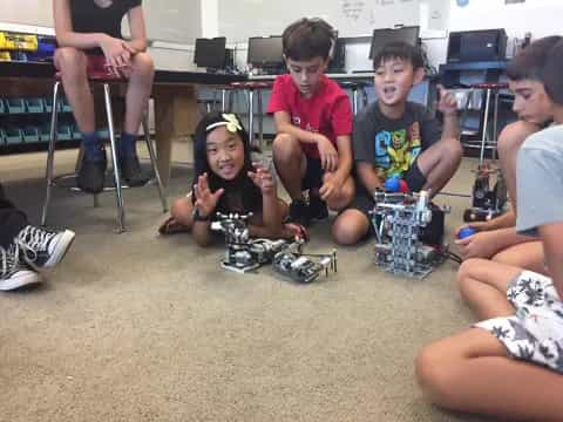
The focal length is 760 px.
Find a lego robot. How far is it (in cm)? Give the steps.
Position in the image: (268, 252)
Edge pixels: (211, 229), (334, 271)
Apparent size = sqrt((334 - 211)**2 + (271 - 229)**2) = 130 px
Real size ~ 41.6 cm
Distance = focal length * real size / apparent size = 760 * 41.6 / 130 = 243.2 cm
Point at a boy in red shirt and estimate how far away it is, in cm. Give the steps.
Position in the image: (312, 124)
Edge pixels: (303, 19), (319, 218)
Apparent size = sqrt((319 - 303)**2 + (218 - 19)**2) = 200 px
Real size ~ 75.0 cm
Distance = focal length * real size / apparent size = 760 * 75.0 / 200 = 285.0 cm
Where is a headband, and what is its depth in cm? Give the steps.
Position in the image: (226, 122)
Edge pixels: (205, 128), (239, 123)
Apparent size = sqrt((239 - 205)**2 + (128 - 123)**2) = 34 px
Real size ~ 11.5 cm
Distance = focal length * real size / apparent size = 760 * 11.5 / 34 = 257.1 cm
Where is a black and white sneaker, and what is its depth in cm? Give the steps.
Position in the image: (43, 245)
Edge pixels: (15, 243), (69, 246)
Apparent size = sqrt((69 - 15)**2 + (246 - 243)**2) = 54 px
Real size ~ 16.3 cm
Distance = focal length * real size / apparent size = 760 * 16.3 / 54 = 229.4 cm
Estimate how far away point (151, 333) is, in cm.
203.0
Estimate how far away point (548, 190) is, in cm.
164.0
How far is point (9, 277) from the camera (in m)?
2.252
